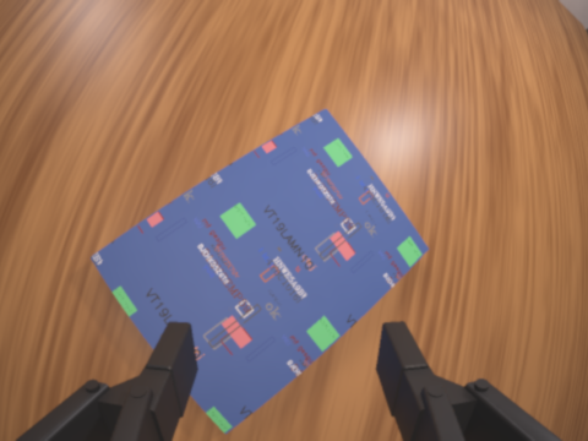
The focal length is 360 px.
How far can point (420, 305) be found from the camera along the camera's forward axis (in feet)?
0.793

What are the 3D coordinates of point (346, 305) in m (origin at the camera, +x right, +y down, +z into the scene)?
(0.031, 0.051, 0.210)

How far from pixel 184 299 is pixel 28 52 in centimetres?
21.7

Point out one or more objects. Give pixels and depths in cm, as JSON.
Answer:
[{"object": "book", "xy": [265, 263], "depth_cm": 20.1}]

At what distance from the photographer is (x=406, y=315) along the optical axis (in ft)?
0.775

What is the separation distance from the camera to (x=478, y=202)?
0.284 m

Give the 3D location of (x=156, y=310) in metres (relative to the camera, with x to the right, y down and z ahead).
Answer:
(-0.073, 0.048, 0.177)

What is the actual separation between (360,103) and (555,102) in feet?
1.128

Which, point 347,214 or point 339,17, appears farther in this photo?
point 339,17

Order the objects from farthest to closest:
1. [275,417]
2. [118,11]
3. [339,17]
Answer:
[339,17] > [118,11] > [275,417]

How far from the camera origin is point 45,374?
15.8cm

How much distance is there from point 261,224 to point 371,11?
0.246 metres

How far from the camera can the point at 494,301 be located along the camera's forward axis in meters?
0.266

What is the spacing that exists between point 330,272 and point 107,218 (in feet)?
0.449

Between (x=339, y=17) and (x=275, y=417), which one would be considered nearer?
(x=275, y=417)

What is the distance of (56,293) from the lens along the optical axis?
0.563 feet

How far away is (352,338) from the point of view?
0.723ft

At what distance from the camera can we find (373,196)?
0.234 meters
